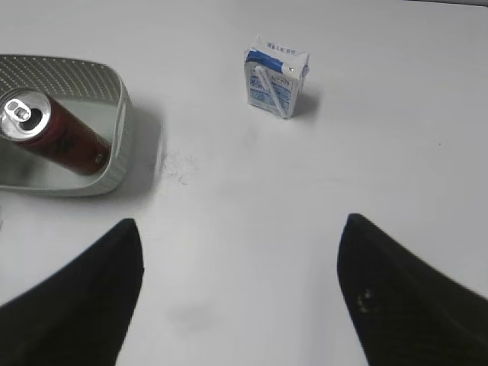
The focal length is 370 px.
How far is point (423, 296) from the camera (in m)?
0.076
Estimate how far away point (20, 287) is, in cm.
46.2
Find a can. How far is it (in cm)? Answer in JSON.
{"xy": [36, 122], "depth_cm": 33.9}
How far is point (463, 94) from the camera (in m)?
0.503
